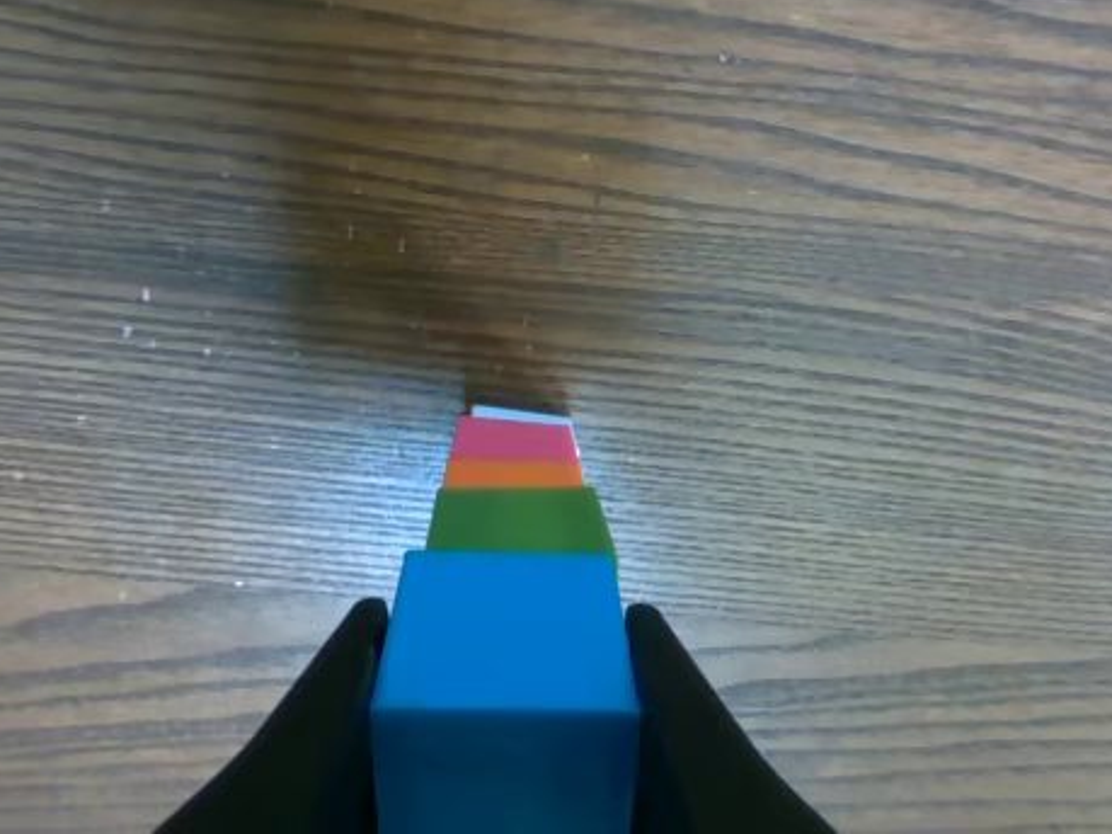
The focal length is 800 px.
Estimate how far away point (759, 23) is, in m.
0.187
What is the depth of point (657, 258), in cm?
19.8
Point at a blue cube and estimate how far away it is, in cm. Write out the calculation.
Location: (507, 699)
Edge pixels: (376, 692), (635, 692)
Apparent span = 635 − 376 = 259 px
Physical span ≈ 2.6 cm
Distance = focal length × physical span ÷ apparent span = 800 × 2.6 ÷ 259 = 8.0 cm
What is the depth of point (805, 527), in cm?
21.5
